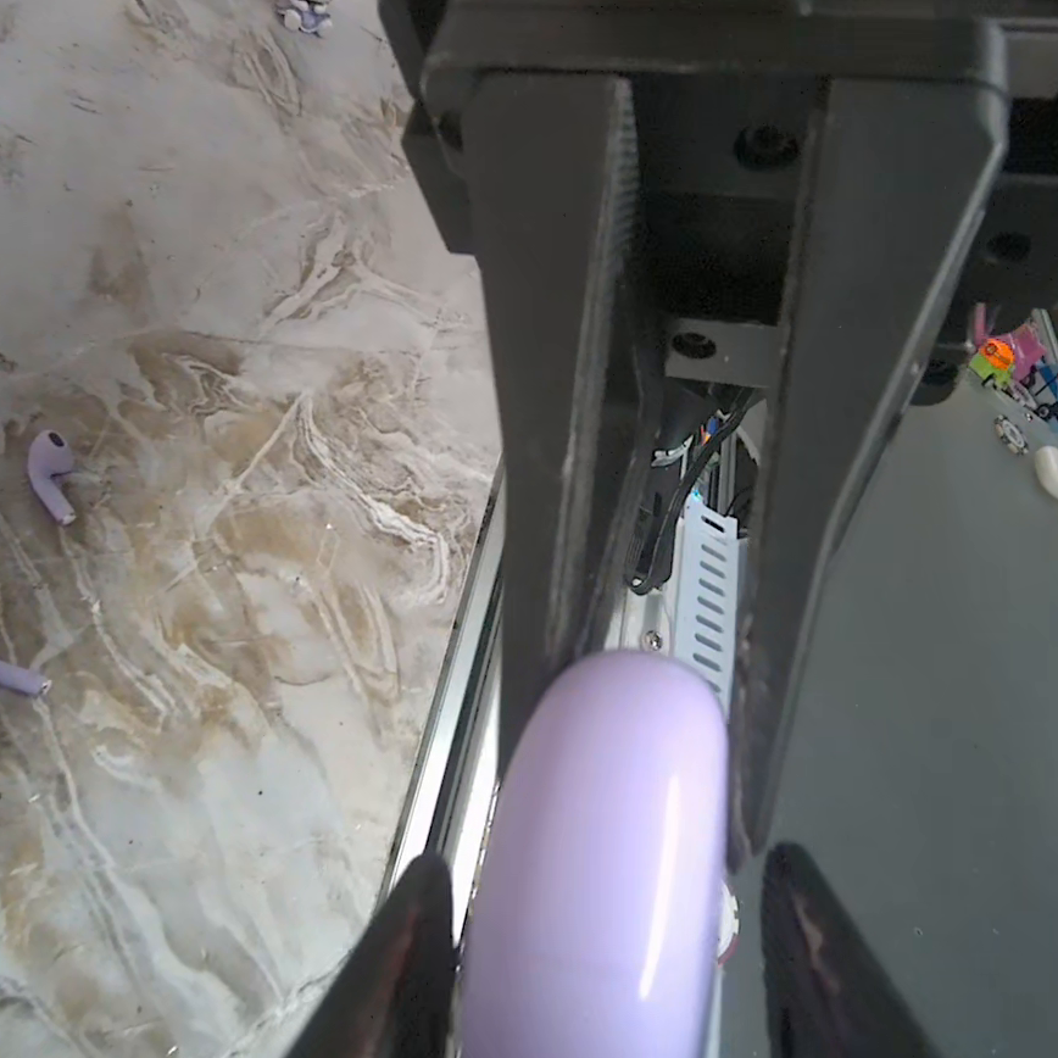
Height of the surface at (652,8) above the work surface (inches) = 11.2
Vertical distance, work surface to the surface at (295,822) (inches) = 0.0
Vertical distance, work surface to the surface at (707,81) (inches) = 11.2
